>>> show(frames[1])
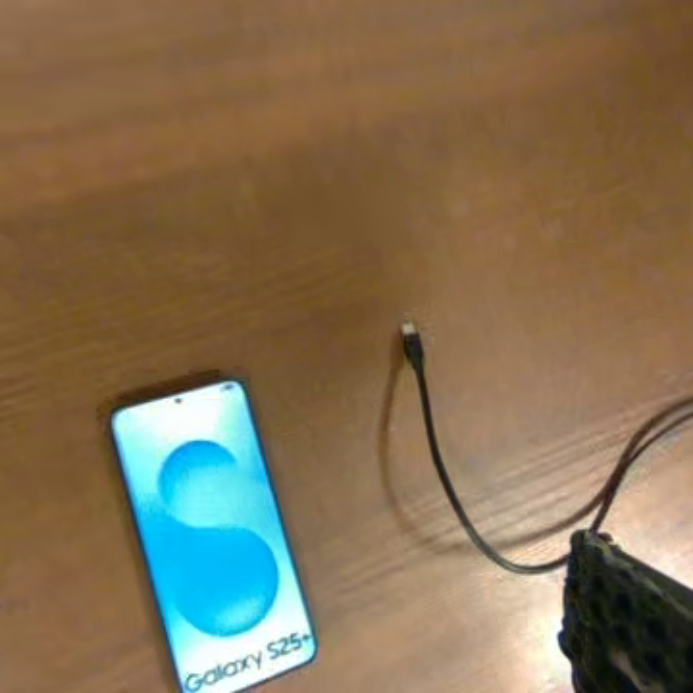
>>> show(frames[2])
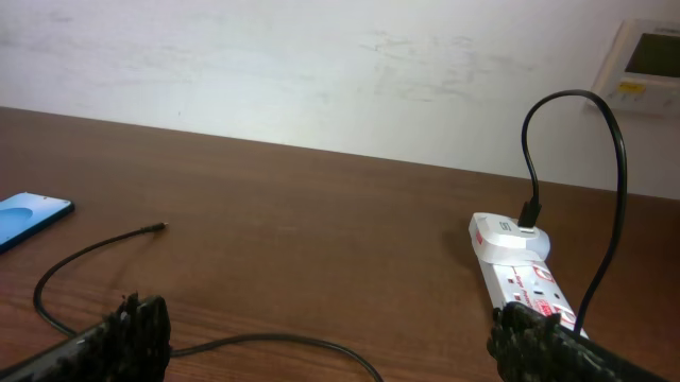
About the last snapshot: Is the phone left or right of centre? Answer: left
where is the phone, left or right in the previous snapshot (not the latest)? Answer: left
